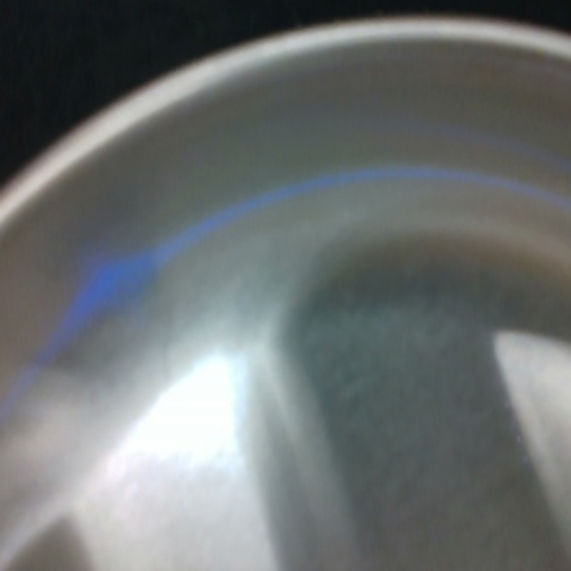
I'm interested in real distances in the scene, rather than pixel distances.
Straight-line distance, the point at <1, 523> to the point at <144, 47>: 5 cm.
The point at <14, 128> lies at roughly 8 cm from the camera.
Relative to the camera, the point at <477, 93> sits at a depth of 8 cm.
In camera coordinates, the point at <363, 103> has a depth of 8 cm.
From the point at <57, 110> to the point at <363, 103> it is 4 cm.
